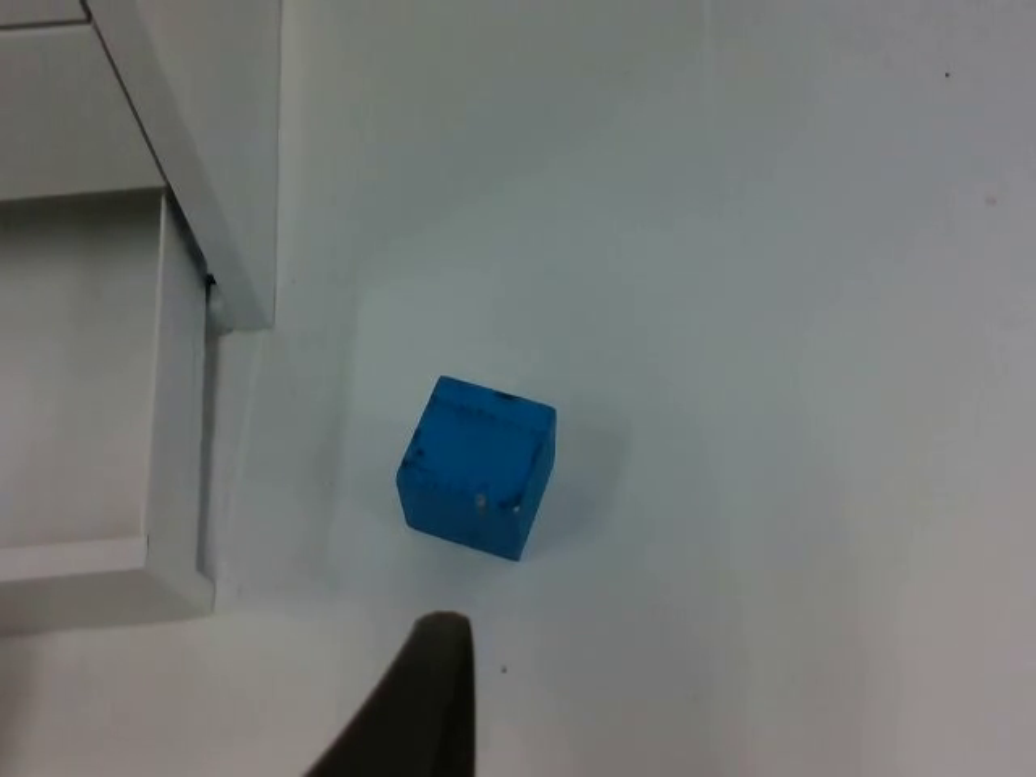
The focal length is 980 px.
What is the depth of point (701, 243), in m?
0.50
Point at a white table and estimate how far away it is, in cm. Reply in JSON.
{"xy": [776, 324], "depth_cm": 47.0}
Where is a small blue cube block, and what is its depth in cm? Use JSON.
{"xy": [476, 465], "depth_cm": 37.6}
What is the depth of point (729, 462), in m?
0.43
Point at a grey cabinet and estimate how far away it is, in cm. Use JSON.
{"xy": [195, 146], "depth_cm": 36.7}
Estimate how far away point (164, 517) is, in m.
0.36
